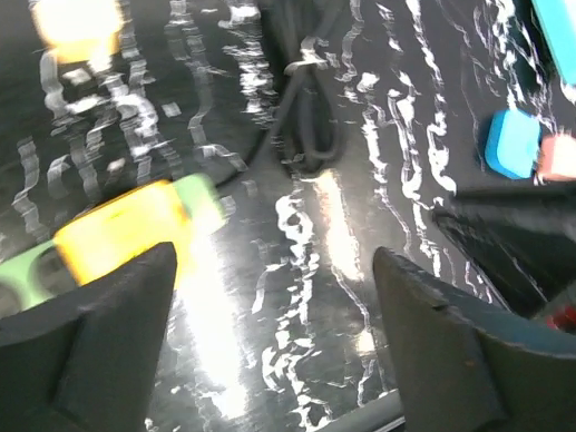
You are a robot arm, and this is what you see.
> Estimate depth: pixel 264,72. Give it in m.
0.360 meters.
> Pixel 569,17 from pixel 182,124, distance, in m?
0.418 meters.
> i need the depth for pixel 569,17
Give it in m.
0.449 meters.
> Who's farther from the camera here, pixel 353,345 or pixel 165,18?
Pixel 353,345.
> What's the depth of pixel 348,12 in this frame, in m?
0.392 meters.
